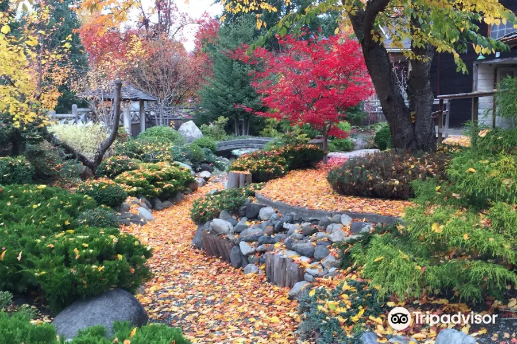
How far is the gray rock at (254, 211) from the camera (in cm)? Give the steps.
Edge pixels: (245, 206), (264, 206)
Actual size ≈ 29.8 cm
Apparent size = 264 - 245 = 19 px
Focal length ≈ 460 px
Depth = focal length · actual size / apparent size = 460 · 29.8 / 19 = 721.5 cm
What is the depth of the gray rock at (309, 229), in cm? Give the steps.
Edge pixels: (301, 229), (317, 230)
Actual size ≈ 20.3 cm
Apparent size = √((317 - 301)² + (230 - 229)²) = 16 px
Depth = focal length · actual size / apparent size = 460 · 20.3 / 16 = 583.6 cm
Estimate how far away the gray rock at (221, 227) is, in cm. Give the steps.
Edge pixels: (209, 225), (233, 227)
Actual size ≈ 36.4 cm
Apparent size = √((233 - 209)² + (227 - 225)²) = 24 px
Depth = focal length · actual size / apparent size = 460 · 36.4 / 24 = 697.7 cm
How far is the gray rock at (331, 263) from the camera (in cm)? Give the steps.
Edge pixels: (321, 262), (340, 262)
Actual size ≈ 21.1 cm
Apparent size = 340 - 321 = 19 px
Depth = focal length · actual size / apparent size = 460 · 21.1 / 19 = 510.8 cm
